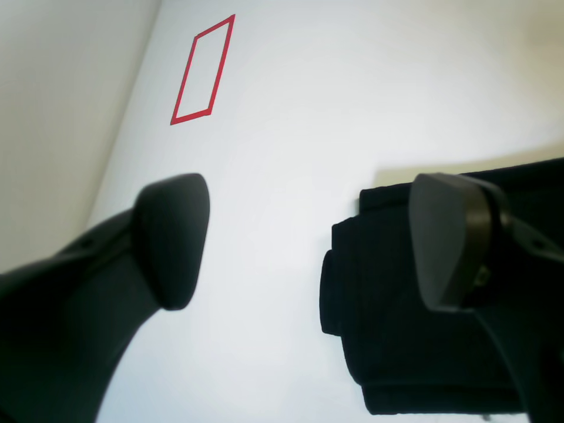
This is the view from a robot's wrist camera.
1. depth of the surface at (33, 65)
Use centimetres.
48.9 cm.
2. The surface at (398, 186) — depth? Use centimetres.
21.6 cm.
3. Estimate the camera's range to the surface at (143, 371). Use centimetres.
34.0 cm.
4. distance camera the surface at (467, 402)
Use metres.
0.156 m.
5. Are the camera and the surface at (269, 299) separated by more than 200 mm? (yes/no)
Yes.
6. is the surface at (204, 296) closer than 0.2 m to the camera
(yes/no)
No.
